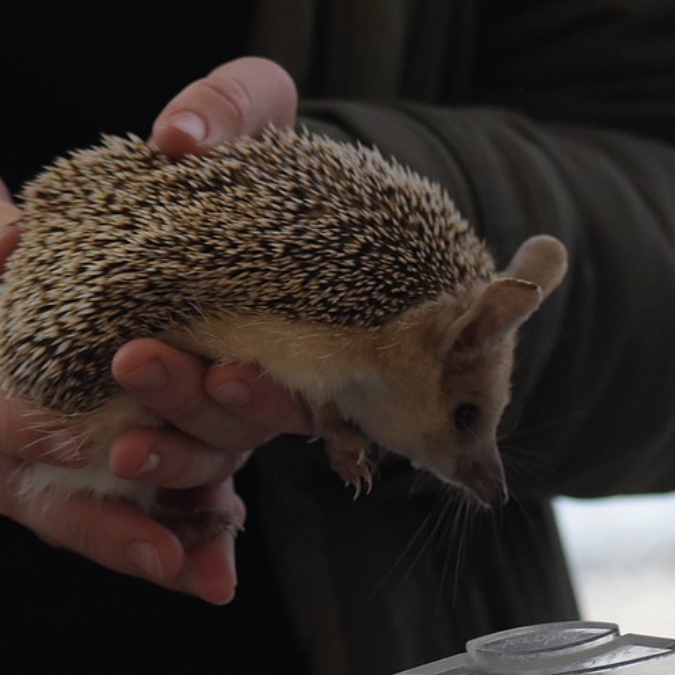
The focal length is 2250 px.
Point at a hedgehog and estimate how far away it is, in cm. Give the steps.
Pixel: (264, 300)
Edge pixels: (6, 275), (518, 324)
Size in pixels = √((518 - 6)² + (324 - 275)²) = 514 px
Actual size ≈ 16.3 cm
Distance = focal length × actual size / size in pixels = 2250 × 16.3 / 514 = 71.4 cm
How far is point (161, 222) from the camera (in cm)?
69.7
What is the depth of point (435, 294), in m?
0.738
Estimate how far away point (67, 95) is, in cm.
84.2
